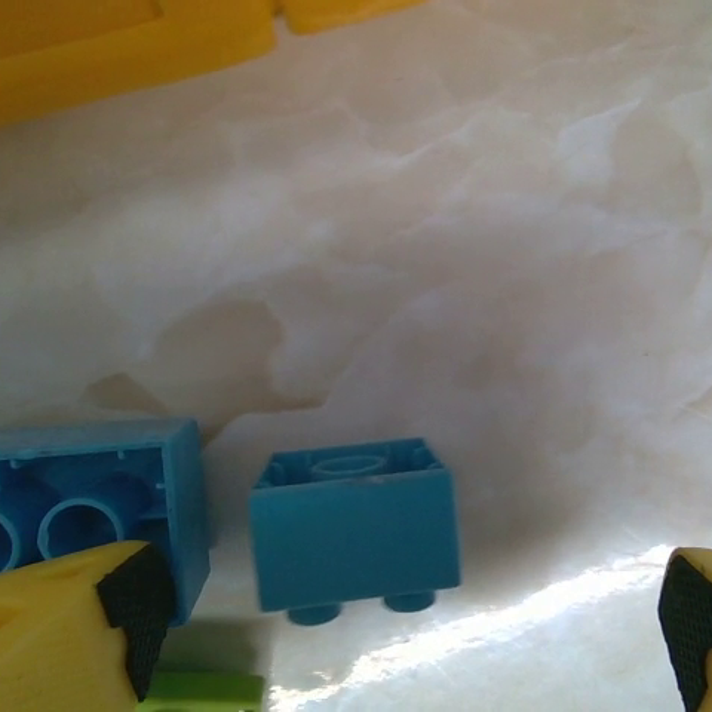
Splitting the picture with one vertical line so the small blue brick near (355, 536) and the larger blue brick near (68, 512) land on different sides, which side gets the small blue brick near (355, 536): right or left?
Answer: Right.
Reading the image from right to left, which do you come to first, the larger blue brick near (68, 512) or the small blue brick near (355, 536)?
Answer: The small blue brick.
